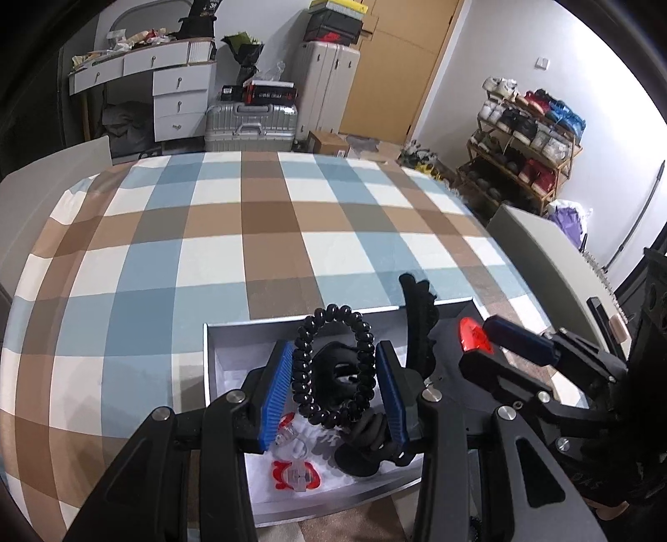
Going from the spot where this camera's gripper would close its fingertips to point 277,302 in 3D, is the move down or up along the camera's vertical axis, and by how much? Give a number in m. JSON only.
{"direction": "up", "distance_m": 0.020}

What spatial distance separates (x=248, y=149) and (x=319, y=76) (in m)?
0.593

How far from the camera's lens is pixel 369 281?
9.82 inches

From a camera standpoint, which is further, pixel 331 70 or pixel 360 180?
pixel 331 70

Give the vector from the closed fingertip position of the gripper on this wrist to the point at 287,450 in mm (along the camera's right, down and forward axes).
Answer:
(-29, 68, 4)

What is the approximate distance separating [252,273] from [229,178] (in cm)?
18.3

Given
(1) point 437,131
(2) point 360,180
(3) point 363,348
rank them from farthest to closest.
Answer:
(1) point 437,131 > (2) point 360,180 > (3) point 363,348

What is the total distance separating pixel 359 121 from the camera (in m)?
1.867

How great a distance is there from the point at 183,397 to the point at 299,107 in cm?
155.3

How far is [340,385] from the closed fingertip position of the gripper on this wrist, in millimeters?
21

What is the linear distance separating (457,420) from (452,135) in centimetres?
230.2

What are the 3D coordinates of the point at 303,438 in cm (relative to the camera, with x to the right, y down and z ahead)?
(-1.9, 9.8, 14.2)

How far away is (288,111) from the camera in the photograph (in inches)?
41.59

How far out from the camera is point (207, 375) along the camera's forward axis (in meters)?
0.097

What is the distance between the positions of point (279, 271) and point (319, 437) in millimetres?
145

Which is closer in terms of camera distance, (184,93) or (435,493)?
(435,493)

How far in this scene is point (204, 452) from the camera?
0.160ft

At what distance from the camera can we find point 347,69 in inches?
42.68

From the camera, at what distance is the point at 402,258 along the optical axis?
0.287 meters

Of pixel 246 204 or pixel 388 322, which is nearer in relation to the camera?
pixel 388 322

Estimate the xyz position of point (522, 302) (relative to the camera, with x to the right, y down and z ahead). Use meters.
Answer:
(0.271, 0.026, 0.298)

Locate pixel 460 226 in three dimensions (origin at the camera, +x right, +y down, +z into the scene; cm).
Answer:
(21.0, -9.7, 38.4)

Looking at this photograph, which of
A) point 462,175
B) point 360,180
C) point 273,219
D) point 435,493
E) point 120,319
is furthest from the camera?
point 462,175

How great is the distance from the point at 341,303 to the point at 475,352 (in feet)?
0.434

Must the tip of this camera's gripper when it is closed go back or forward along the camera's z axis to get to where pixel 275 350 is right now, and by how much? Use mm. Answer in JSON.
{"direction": "back", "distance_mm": 24}

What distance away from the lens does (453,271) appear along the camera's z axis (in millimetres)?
297

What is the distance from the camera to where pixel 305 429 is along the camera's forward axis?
146mm
